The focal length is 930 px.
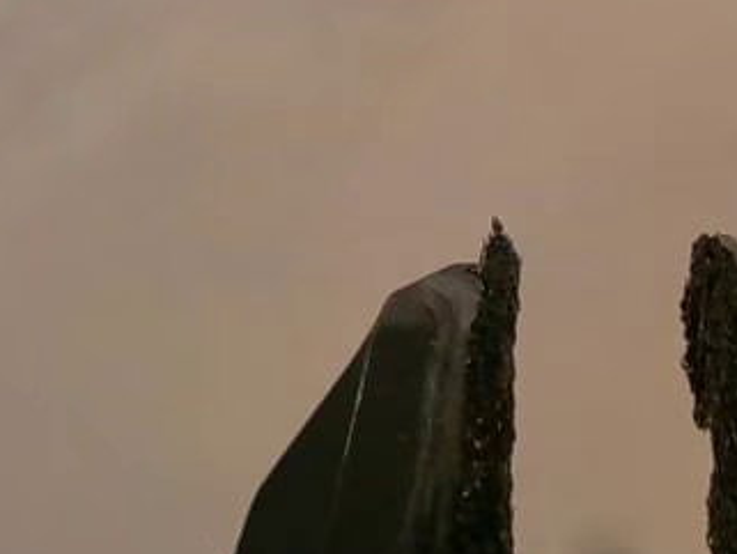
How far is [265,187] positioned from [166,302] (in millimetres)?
45

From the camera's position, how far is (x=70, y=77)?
34.3 cm

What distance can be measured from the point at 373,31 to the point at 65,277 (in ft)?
0.412

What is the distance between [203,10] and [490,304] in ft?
0.967

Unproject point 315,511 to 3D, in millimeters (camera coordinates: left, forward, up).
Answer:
(3, 67, -16)

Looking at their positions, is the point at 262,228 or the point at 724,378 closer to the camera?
the point at 724,378

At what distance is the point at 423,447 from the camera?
2.66 inches

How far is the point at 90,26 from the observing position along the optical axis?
36.1 cm

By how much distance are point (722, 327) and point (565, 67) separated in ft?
0.673

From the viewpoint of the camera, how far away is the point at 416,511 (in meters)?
0.064

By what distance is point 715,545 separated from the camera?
9.3 centimetres

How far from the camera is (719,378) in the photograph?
3.61 inches

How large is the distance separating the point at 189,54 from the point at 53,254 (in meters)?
0.089

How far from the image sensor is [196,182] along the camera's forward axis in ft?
0.957

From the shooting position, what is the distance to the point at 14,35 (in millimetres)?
370

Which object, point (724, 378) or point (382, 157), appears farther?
point (382, 157)

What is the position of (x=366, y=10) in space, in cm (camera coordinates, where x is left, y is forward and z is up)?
(0.0, 32.6, 9.3)

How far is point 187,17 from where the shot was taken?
34.9 cm

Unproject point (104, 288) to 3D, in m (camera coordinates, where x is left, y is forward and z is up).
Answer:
(0.072, 0.275, -0.003)
